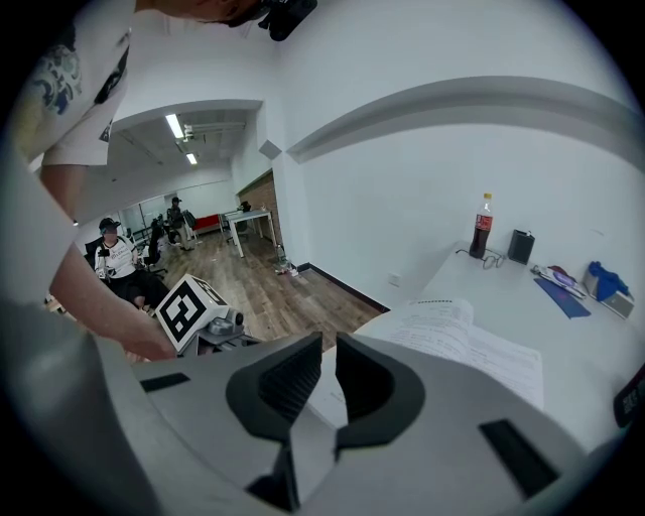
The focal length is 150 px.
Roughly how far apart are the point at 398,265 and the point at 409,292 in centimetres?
21.5

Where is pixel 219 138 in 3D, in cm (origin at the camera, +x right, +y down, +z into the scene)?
(-325.7, -366.5, 348.3)

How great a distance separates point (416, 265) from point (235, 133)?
17.730 ft

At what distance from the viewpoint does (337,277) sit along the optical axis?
5.568 feet

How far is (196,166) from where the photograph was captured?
4395 mm

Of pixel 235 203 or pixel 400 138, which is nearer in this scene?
pixel 400 138

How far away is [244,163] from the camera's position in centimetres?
342.4

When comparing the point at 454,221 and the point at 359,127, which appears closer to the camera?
the point at 454,221

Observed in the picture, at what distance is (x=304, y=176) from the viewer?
1642 mm

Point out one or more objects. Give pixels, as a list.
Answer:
- cola bottle (482, 227)
- book (474, 339)

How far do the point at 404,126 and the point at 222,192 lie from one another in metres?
6.754

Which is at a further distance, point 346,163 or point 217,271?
point 217,271

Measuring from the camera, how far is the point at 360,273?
1.370 m

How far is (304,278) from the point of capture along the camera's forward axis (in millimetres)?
1908

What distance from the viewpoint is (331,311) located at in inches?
53.37

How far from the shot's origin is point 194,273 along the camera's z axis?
2245 millimetres

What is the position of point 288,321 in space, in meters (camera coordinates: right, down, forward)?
(-0.309, 0.585, 1.268)

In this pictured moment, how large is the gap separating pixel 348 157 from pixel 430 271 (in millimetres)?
1030
